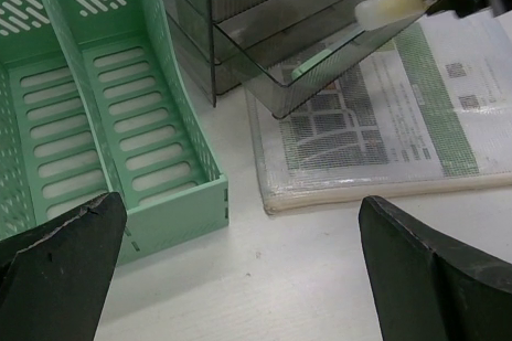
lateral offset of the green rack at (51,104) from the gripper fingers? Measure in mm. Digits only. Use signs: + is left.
+210
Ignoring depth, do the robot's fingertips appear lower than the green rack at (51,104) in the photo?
yes
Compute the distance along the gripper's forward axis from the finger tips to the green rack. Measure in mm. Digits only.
244
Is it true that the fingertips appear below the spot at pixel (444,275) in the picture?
no
